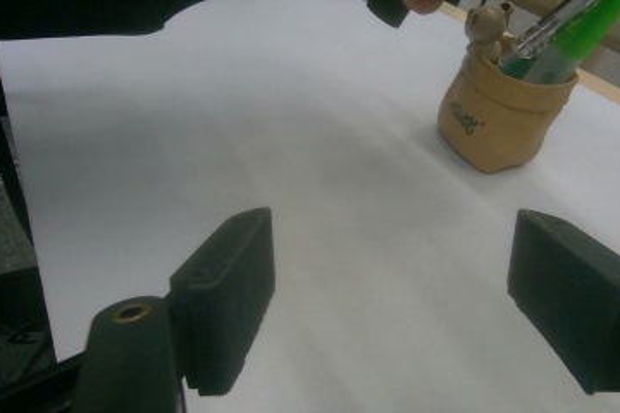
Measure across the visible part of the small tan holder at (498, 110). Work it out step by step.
Physical span ≈ 7.4 cm
Opposite edges: (453, 82), (544, 131)
Span in the image = √((544 - 453)² + (131 - 82)²) = 103 px
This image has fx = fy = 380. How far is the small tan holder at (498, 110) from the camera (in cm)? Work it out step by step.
Distance from the camera = focal length × physical span / span in the image = 380 × 7.4 / 103 = 27.3 cm
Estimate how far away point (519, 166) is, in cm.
30.1
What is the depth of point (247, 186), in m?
0.25
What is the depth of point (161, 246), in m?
0.21
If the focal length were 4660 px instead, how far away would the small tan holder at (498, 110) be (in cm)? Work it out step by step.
Distance from the camera = focal length × physical span / span in the image = 4660 × 7.4 / 103 = 334.8 cm
